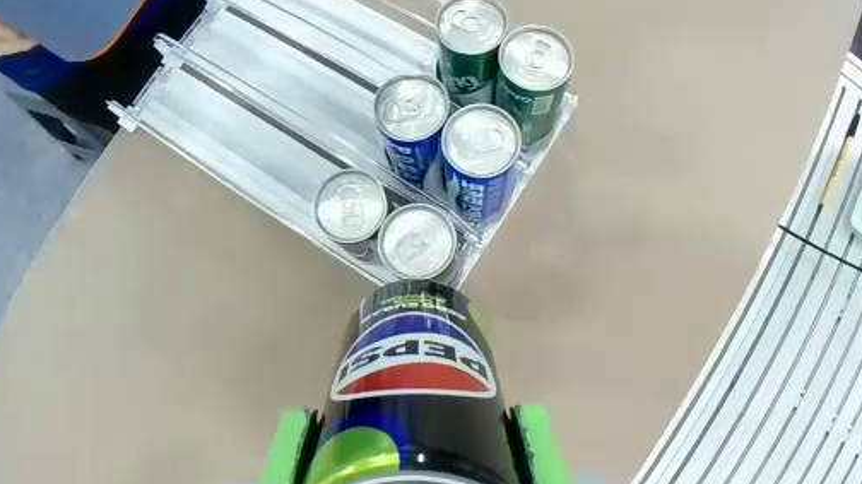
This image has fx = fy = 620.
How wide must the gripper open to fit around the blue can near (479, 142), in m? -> About 0.044 metres.
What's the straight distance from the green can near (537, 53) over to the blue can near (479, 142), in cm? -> About 7.8 centimetres.
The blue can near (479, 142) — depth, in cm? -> About 39.6 centimetres.
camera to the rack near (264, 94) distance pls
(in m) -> About 0.567 metres.
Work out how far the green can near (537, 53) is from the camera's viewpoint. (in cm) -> About 40.4 centimetres.
